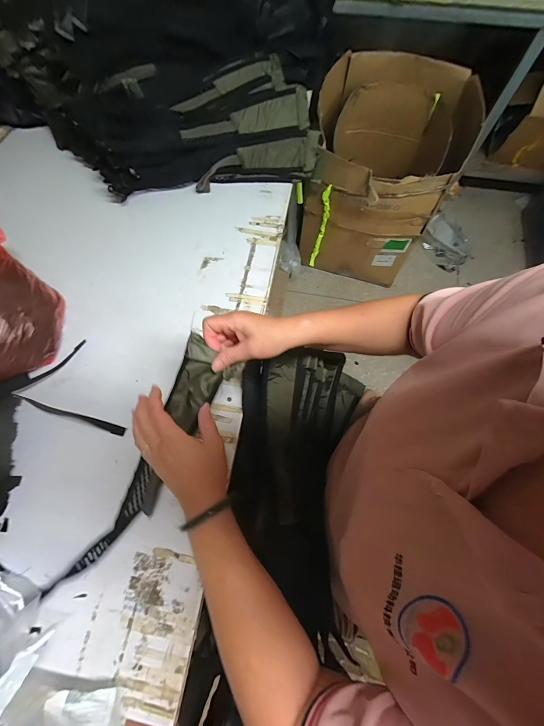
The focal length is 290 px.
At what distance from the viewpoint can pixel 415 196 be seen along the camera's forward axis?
0.954m

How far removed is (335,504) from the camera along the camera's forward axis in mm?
373

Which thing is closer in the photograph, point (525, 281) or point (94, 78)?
point (525, 281)

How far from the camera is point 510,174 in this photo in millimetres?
1464

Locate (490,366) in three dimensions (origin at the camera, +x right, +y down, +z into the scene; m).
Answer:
(0.176, 0.003, 0.233)

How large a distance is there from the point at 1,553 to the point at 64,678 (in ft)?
0.629

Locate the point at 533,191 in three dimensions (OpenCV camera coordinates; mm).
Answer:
(1397, -915, 1537)

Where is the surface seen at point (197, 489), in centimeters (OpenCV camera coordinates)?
(-7.9, 13.5, 30.7)

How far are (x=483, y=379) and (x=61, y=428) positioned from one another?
599mm

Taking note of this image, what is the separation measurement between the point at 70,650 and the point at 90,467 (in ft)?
0.782

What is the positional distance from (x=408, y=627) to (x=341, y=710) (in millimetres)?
88

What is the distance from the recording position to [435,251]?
1450mm

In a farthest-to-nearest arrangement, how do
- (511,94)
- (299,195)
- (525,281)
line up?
(511,94) → (299,195) → (525,281)

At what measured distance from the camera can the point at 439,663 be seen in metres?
0.171

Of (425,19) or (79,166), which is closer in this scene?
(79,166)

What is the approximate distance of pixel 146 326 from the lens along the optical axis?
55.8 cm

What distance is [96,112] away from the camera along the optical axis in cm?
61.1

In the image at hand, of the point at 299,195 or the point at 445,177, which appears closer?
the point at 445,177

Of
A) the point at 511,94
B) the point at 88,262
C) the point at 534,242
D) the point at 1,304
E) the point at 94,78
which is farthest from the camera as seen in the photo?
the point at 534,242

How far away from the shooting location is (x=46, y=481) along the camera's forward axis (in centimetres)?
47.2

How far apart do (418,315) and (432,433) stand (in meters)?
0.176

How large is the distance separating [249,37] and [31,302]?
922 mm

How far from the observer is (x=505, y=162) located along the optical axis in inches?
55.83
